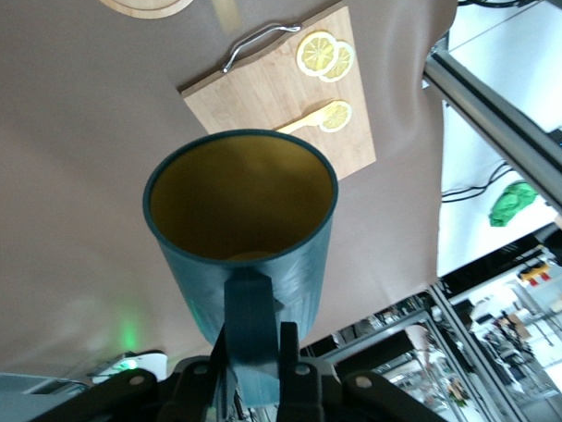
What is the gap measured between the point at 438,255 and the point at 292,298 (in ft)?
4.320

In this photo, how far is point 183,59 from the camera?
0.444m

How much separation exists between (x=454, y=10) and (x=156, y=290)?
77.6cm

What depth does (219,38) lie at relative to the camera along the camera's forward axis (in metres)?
0.440

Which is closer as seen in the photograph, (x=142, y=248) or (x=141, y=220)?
(x=141, y=220)

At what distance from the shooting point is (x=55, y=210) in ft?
1.800

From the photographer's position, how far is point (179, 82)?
46.5cm

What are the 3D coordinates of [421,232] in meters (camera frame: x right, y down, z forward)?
(0.432, 0.068, 1.102)

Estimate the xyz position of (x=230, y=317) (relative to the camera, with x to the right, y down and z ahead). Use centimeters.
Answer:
(-1.7, 3.6, 12.0)

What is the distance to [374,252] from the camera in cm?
109.3

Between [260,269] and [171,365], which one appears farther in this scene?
[171,365]

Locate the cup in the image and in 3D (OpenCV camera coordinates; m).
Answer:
(247, 243), at (-0.022, 0.022, 0.233)

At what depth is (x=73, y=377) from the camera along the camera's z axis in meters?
1.025

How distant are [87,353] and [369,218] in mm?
832

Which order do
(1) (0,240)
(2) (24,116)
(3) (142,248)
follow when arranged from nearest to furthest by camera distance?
1. (2) (24,116)
2. (1) (0,240)
3. (3) (142,248)

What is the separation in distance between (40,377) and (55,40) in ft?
3.094

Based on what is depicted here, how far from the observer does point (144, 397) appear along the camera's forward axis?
0.106 meters

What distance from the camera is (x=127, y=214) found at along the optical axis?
0.609 meters
